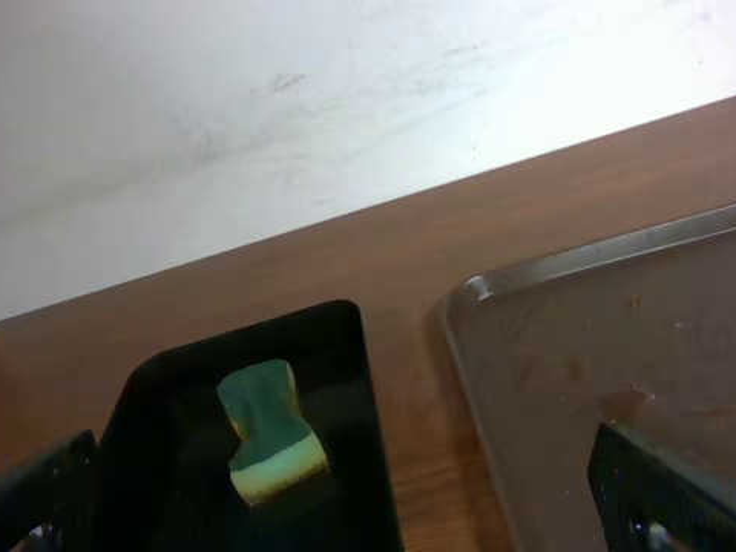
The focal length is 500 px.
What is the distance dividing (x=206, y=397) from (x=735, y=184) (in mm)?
481

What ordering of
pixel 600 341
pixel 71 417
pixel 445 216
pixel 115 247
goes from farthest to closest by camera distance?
pixel 115 247 → pixel 445 216 → pixel 71 417 → pixel 600 341

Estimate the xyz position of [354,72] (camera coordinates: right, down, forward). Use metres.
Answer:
(-0.015, -0.226, 0.553)

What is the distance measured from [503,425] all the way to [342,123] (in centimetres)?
41.0

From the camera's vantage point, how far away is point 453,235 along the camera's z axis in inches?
20.07

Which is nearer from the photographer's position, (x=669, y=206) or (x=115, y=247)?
(x=669, y=206)

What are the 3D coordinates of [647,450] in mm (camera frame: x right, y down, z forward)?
(45, 28, 81)

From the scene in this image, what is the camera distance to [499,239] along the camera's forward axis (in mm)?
475

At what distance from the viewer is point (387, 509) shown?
266 mm

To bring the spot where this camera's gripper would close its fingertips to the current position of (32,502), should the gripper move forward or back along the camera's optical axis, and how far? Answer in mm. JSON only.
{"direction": "back", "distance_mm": 22}

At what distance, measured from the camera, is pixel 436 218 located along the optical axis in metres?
0.552

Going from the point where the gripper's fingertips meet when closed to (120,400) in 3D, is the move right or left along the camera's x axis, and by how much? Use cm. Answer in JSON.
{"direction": "left", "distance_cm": 16.9}

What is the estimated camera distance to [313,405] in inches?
13.84

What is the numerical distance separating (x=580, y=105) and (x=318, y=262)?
0.358 m

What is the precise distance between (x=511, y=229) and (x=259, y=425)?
0.306 metres

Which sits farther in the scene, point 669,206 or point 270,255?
point 270,255

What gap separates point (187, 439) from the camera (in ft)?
1.198

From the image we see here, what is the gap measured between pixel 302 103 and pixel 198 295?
0.820ft

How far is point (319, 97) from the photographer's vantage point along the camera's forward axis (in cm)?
56.4

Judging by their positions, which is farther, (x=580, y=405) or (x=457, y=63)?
(x=457, y=63)

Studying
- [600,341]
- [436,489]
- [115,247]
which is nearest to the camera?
[436,489]

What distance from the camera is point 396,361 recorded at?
357 millimetres

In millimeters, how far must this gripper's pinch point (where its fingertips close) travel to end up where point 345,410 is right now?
253

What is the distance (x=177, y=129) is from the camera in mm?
571

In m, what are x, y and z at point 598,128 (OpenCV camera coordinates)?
(0.276, -0.177, 0.604)

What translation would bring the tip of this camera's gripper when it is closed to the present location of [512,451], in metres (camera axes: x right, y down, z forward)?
(0.082, 0.061, 0.175)

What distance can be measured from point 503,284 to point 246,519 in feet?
0.806
